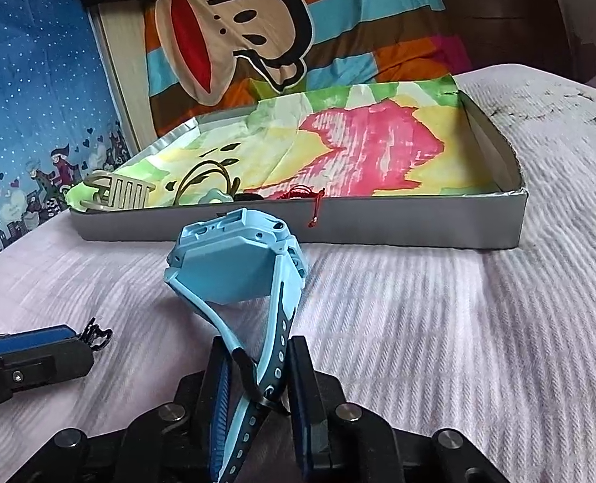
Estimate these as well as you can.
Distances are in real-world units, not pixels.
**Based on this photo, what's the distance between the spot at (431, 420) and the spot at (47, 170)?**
107.9 centimeters

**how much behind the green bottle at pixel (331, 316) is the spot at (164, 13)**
This photo doesn't show any green bottle.

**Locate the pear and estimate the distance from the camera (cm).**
No pear in view, so I can't say.

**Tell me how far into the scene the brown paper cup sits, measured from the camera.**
I'd need a view that shows the brown paper cup, and this one doesn't.

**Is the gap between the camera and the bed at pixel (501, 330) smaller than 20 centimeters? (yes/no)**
Yes

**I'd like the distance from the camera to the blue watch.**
13.5 centimeters

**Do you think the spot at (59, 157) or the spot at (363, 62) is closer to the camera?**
The spot at (59, 157)

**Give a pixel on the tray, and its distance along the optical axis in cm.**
(418, 233), 17.1 centimeters

